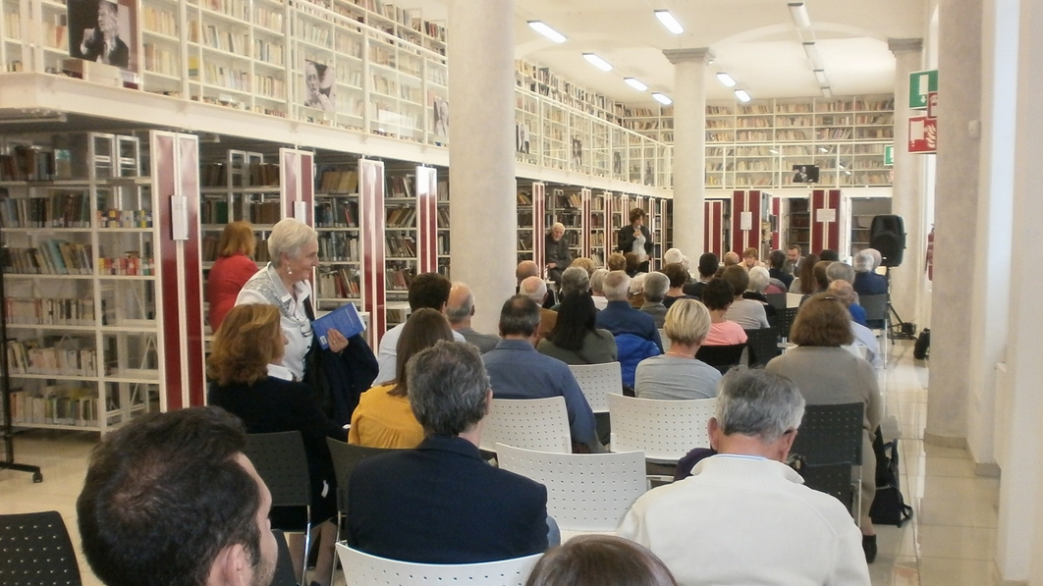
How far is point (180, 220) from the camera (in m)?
6.645
